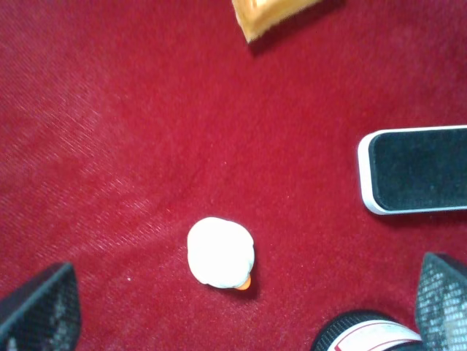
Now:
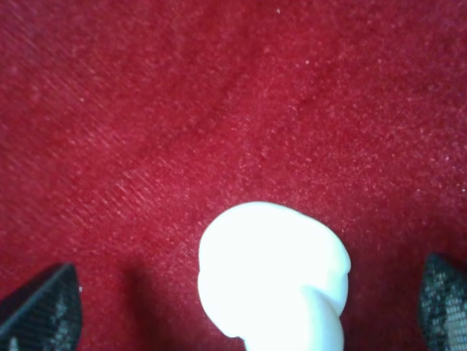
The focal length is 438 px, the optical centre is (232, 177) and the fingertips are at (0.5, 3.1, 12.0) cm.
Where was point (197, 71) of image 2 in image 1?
[181, 171]
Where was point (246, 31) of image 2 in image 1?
[200, 154]
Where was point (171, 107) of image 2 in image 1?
[171, 186]
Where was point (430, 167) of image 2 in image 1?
[282, 201]
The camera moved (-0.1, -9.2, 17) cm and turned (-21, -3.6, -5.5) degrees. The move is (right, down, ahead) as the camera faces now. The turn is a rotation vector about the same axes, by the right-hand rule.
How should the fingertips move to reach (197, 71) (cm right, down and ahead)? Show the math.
In image 1: (181, 171)
Lens distortion: small
With the camera's turn undone = (181, 171) rotated by (21, 3.6, 5.5) degrees = (215, -1)
Disparity in y = -1 − 71 = -72 px
Pixels from centre = -1 − 177 = -178 px
Depth = (focal length × move down − pixels from centre × move ahead) ÷ disparity = (438 × (-9.2) − (-178) × 17) ÷ (-72) = (-4029.6 − (-3026)) ÷ (-72) = -1003.6 ÷ (-72) = 13.9 cm
Right of the camera = (x − centre x) × depth ÷ focal length = (197 − 232) × 13.9 ÷ 438 = -1.1 cm
Down from the camera = (y − centre y) × depth ÷ focal length = (71 − 177) × 13.9 ÷ 438 = -3.4 cm
From the fingertips = (right, down, depth) − fingertips = (-1.1, -3.4, 13.9) − (0.5, 3.1, 12.0) = (-1.6, -6.5, 1.9) cm
Would closing now pinch that exact spot? no
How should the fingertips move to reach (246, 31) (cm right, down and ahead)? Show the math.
In image 1: (200, 154)
Lens distortion: small
With the camera's turn undone = (200, 154) rotated by (21, 3.6, 5.5) degrees = (237, -20)
Disparity in y = -20 − 31 = -51 px
Pixels from centre = -20 − 177 = -197 px
Depth = (focal length × move down − pixels from centre × move ahead) ÷ disparity = (438 × (-9.2) − (-197) × 17) ÷ (-51) = (-4029.6 − (-3349)) ÷ (-51) = -680.6 ÷ (-51) = 13.3 cm
Right of the camera = (x − centre x) × depth ÷ focal length = (246 − 232) × 13.3 ÷ 438 = 0.4 cm
Down from the camera = (y − centre y) × depth ÷ focal length = (31 − 177) × 13.3 ÷ 438 = -4.4 cm
From the fingertips = (right, down, depth) − fingertips = (0.4, -4.4, 13.3) − (0.5, 3.1, 12.0) = (-0.1, -7.5, 1.3) cm
Would closing now pinch that exact spot? no
